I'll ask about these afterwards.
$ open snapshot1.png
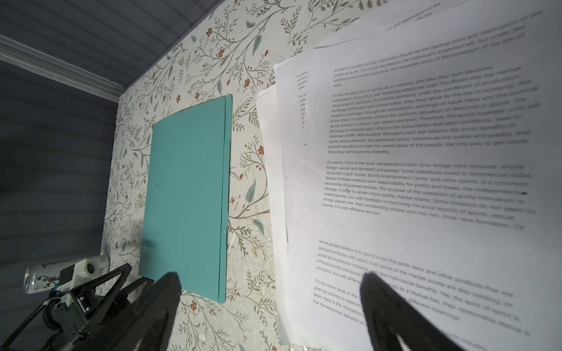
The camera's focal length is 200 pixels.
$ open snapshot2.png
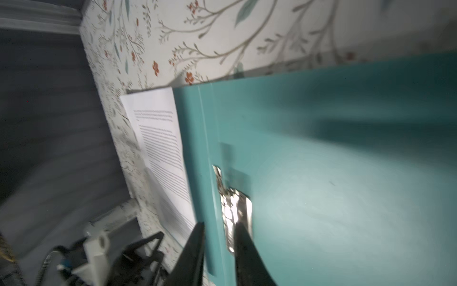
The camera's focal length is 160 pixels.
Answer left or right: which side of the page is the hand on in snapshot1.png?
left

